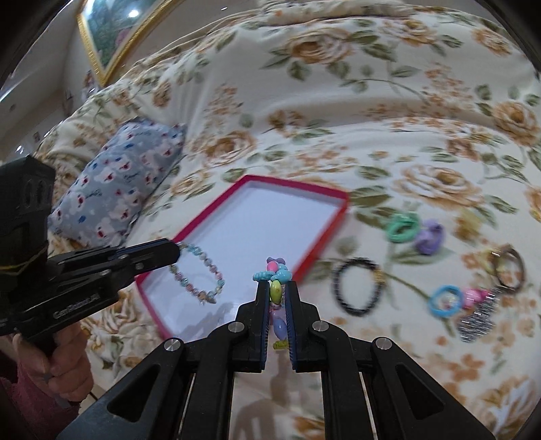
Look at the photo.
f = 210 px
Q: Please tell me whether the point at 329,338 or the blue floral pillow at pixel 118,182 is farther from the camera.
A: blue floral pillow at pixel 118,182
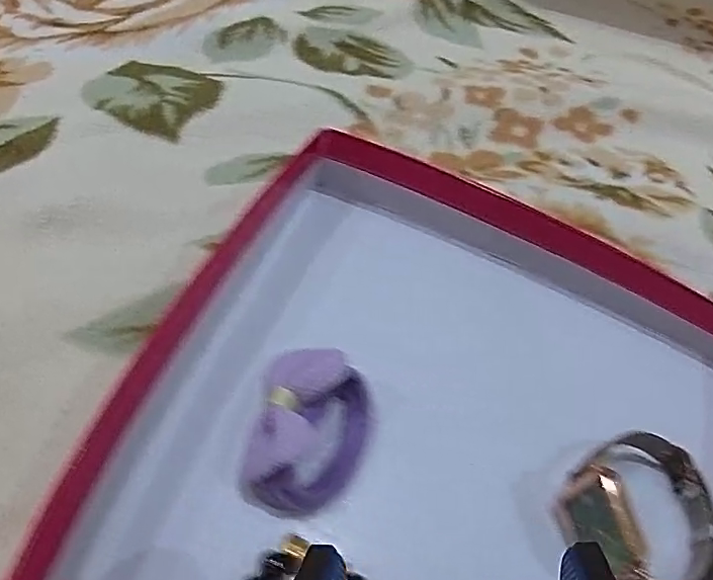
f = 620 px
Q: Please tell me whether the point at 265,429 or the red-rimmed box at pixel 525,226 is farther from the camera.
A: red-rimmed box at pixel 525,226
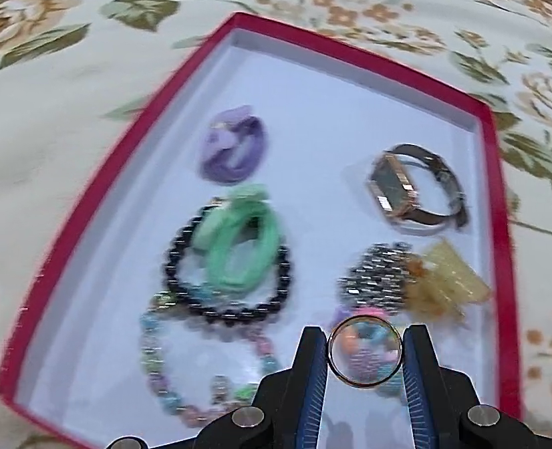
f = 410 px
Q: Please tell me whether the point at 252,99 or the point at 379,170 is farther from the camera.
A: point at 252,99
